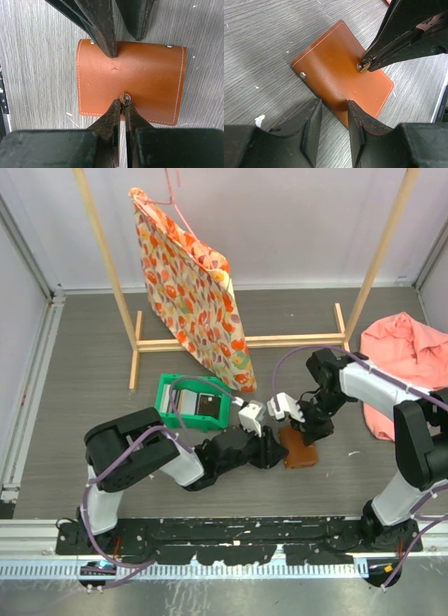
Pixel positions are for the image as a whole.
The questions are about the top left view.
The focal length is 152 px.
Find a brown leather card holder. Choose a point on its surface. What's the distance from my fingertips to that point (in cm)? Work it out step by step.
Where the fingertips would meet: pixel (123, 104), depth ≈ 14.9 cm
Brown leather card holder: pixel (147, 73), depth ≈ 13.9 cm
Ahead = object depth - fingertip depth = 13.9 - 14.9 = -1.0 cm
Right of the fingertips ≈ 2.3 cm
Down from the fingertips ≈ -2.9 cm
Total distance = sqrt(ahead^2 + right^2 + down^2) = sqrt((-1.0)^2 + 2.3^2 + (-2.9)^2) = 3.8 cm
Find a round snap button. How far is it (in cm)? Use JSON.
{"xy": [127, 97], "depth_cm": 14.8}
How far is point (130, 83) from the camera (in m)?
0.14
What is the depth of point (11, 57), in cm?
18.6
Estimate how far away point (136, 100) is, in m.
0.15
